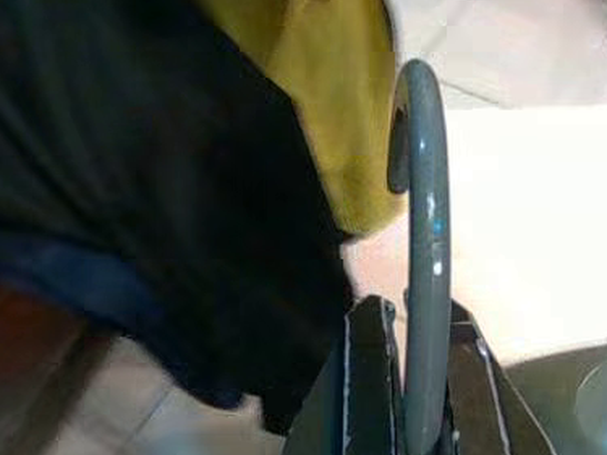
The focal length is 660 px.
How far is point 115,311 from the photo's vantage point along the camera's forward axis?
0.854ft

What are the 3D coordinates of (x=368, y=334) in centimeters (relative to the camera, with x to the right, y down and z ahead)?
(0.8, 1.4, 8.5)

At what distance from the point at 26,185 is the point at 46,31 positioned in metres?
0.05

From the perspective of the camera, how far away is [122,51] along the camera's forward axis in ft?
0.80

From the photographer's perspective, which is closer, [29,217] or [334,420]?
[334,420]

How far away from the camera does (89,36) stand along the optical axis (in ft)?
0.79

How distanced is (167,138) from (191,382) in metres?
0.12

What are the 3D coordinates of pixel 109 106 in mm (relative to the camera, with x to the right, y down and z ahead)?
(-70, -44, 240)

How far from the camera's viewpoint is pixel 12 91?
22.8cm

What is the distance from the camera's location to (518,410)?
0.247 ft

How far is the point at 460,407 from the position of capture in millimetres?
74

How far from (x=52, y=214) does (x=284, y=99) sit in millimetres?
104

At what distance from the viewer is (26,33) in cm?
23.1

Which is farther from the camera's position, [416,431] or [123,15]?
[123,15]

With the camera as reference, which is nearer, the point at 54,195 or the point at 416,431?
the point at 416,431

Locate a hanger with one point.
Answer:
[426,169]

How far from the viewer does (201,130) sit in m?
0.26
